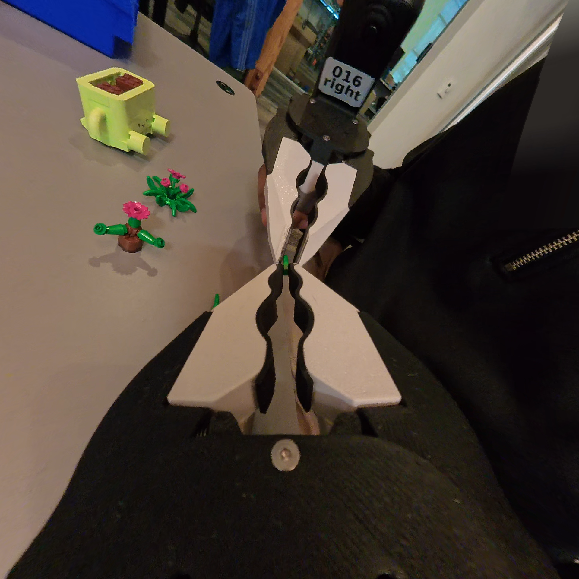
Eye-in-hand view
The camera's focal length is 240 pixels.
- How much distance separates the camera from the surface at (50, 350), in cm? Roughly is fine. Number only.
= 13
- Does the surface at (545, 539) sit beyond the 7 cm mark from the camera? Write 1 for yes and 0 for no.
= 1
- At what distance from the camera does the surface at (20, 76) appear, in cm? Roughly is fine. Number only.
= 21
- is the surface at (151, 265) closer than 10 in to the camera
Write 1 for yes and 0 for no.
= 1
